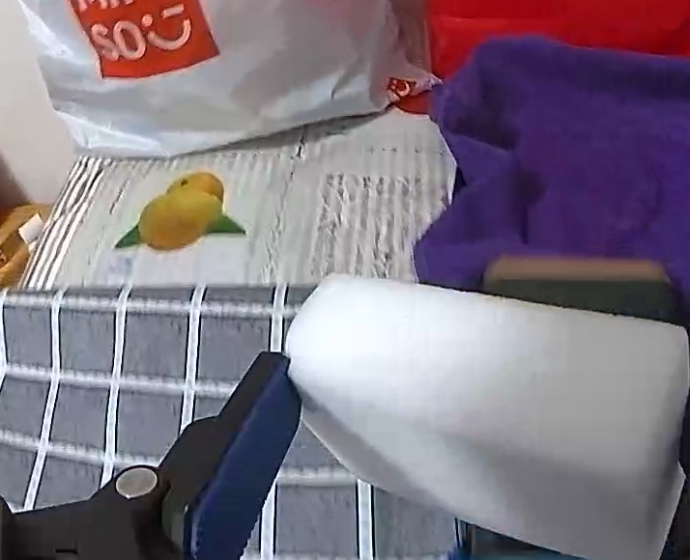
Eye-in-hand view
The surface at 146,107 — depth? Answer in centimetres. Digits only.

35.4

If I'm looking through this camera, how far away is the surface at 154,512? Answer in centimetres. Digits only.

7.8

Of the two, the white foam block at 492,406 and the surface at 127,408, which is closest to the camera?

white foam block at 492,406

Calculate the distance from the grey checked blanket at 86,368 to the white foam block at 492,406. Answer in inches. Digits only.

10.1

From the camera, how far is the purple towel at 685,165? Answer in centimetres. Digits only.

32.6

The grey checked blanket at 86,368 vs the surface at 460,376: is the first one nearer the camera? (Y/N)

N

